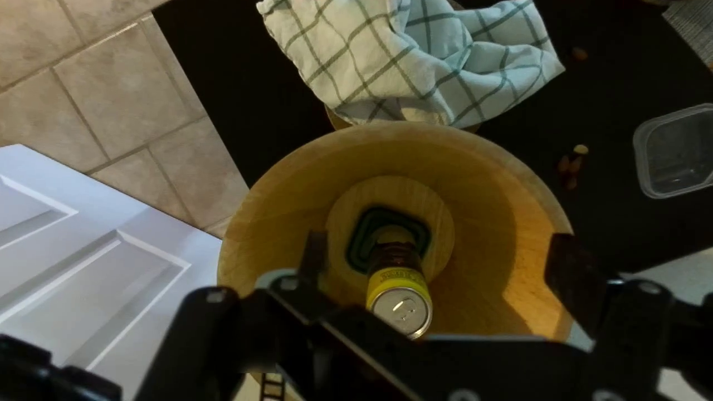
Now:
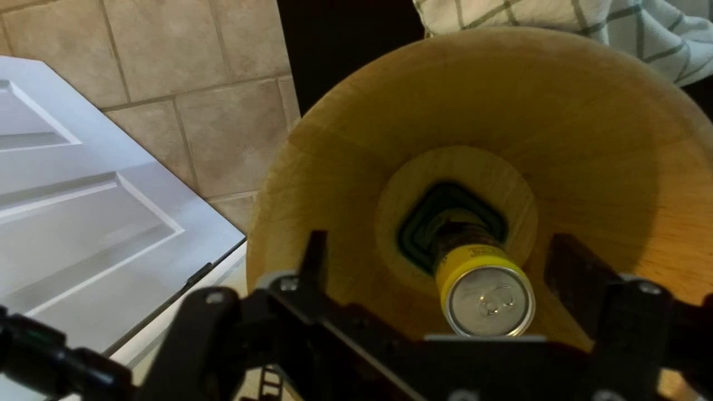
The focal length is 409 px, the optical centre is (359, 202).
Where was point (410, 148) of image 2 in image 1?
[334, 191]
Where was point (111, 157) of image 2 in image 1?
[107, 216]
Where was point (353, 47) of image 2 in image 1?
[271, 120]
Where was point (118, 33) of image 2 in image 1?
[80, 100]
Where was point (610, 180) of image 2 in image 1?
[479, 191]
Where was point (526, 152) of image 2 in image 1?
[423, 173]
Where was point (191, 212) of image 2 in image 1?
[192, 245]
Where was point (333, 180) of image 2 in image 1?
[275, 242]
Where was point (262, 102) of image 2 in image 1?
hidden
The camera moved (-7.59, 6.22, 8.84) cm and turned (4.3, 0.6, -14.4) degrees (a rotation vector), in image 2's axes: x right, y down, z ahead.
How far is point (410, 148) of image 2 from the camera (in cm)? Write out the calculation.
Match in image 1: (334, 191)
Lens distortion: small
Corrected for the turn = (334, 191) rotated by (-4.3, -0.6, 14.4) degrees = (329, 215)
Parallax in x = 329 − 410 = -81 px
Pixels from centre = 329 − 359 = -30 px
Depth = (focal length × move right − pixels from centre × move ahead) / parallax = (409 × (-7.59) − (-30) × 8.84) / (-81) = (-3104.31 − (-265.2)) / (-81) = -2839.11 / (-81) = 35.1 cm
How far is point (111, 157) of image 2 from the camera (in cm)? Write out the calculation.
Match in image 1: (107, 216)
Lens distortion: small
Corrected for the turn = (107, 216) rotated by (-4.3, -0.6, 14.4) degrees = (102, 183)
Parallax in y = 183 − 157 = 26 px
Pixels from centre = 183 − 202 = -19 px
Depth = (focal length × move down − pixels from centre × move ahead) / parallax = (409 × 6.22 − (-19) × 8.84) / 26 = (2543.98 − (-167.96)) / 26 = 2711.94 / 26 = 104.3 cm
